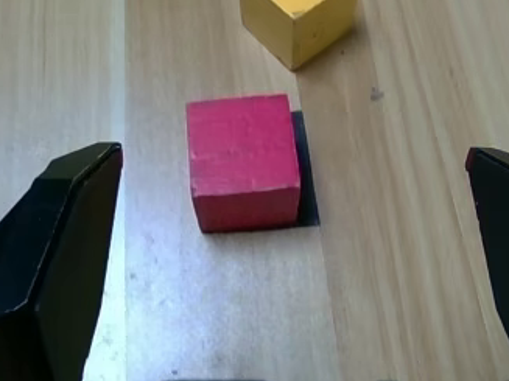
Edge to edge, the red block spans 0.040m.
